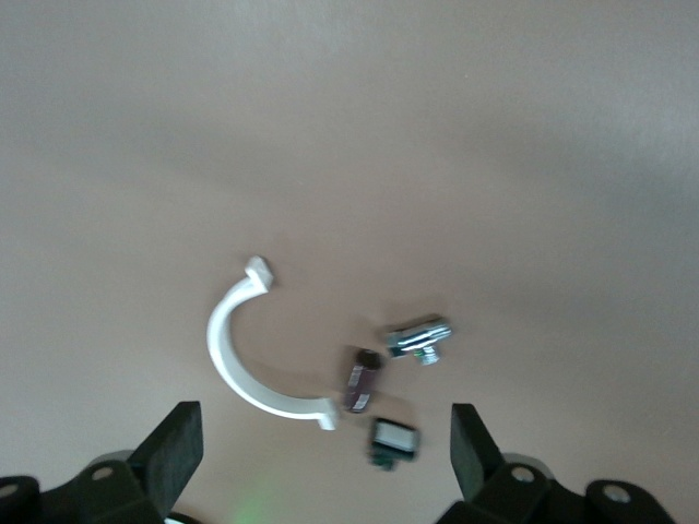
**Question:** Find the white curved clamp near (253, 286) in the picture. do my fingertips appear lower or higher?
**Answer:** In the picture, the fingertips appear lower than the white curved clamp near (253, 286).

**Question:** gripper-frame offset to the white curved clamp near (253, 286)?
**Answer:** 8.0 centimetres to the left, 2.4 centimetres up and 22.5 centimetres forward, relative to the hand.

